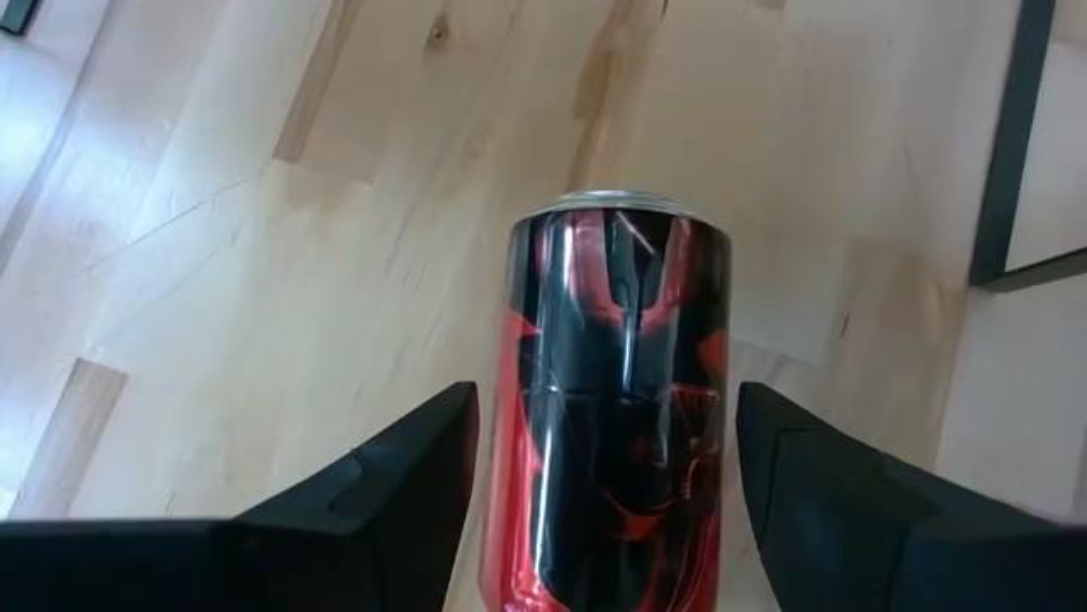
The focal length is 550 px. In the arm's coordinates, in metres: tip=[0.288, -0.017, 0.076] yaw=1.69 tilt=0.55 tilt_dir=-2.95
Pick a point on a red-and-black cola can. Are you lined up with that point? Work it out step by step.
Red-and-black cola can: at (617, 441)
Where the gripper would land: (599, 406)
Offset right in the picture ≈ 0.003 m
Offset up in the picture ≈ -0.006 m
Picture right, in the arm's axes = (cos(yaw), sin(yaw)) = (cos(1.69), sin(1.69)) = (-0.119, 0.993)
Picture up, in the arm's axes = (-sin(yaw), cos(yaw)) = (-0.993, -0.119)
Move = offset right × picture right + offset up × picture up = 0.003 × (-0.119, 0.993) + (-0.006) × (-0.993, -0.119) = (0.006, 0.004) m
New position = tip + move = (0.288, -0.017) + (0.006, 0.004) = (0.294, -0.013) m
Length of the move = √(0.006² + 0.004²) = 0.007 m
Lined up (within 0.02 m)? 0.007 < 0.02, so yes
